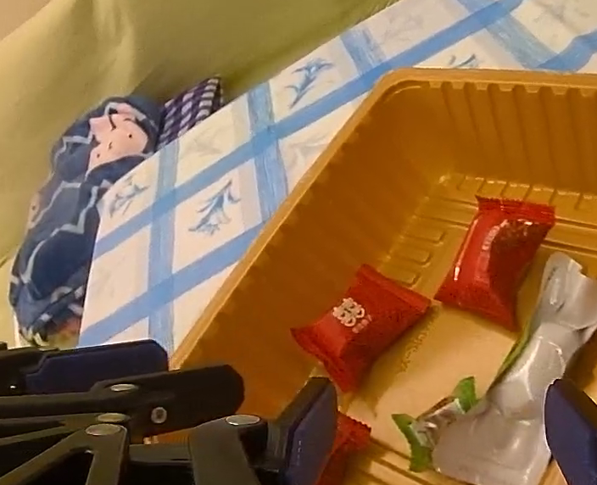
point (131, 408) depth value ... 7 inches
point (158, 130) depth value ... 51 inches
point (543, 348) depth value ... 10 inches
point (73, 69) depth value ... 54 inches
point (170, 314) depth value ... 18 inches
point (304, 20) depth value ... 52 inches
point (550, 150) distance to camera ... 13 inches
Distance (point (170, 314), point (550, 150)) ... 11 inches
